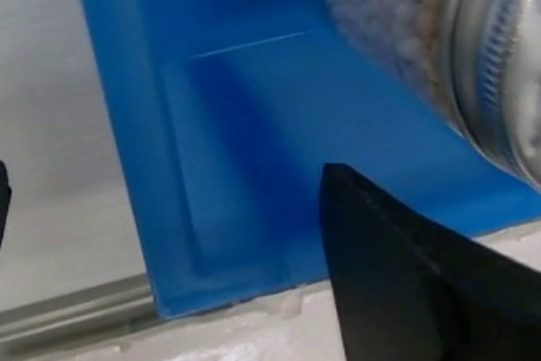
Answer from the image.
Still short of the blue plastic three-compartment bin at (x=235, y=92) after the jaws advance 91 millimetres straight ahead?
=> no
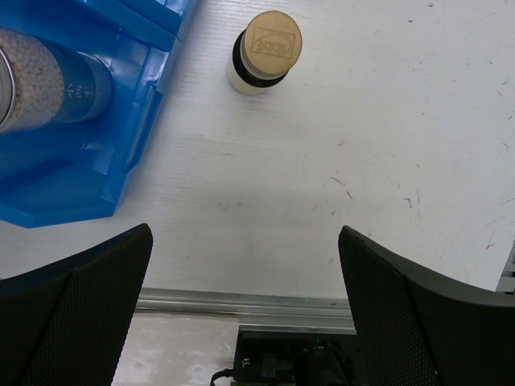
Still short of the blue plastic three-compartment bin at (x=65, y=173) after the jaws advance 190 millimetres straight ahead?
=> no
